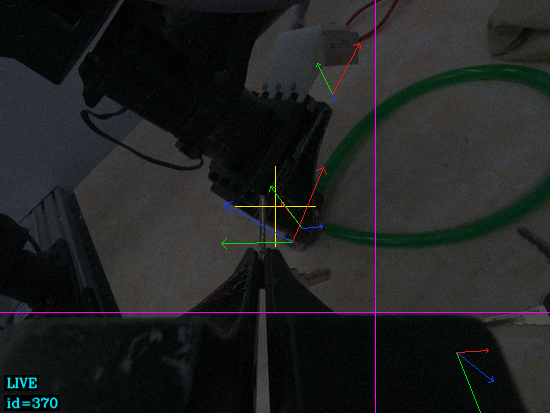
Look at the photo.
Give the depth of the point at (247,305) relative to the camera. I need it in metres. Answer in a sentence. Its depth is about 0.085 metres.
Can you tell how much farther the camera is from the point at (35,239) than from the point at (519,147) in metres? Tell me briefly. Estimated 0.345 metres.
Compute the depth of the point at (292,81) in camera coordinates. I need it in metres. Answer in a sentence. I'd estimate 0.250 metres.
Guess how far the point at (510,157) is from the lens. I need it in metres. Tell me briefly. Looks like 0.267 metres.
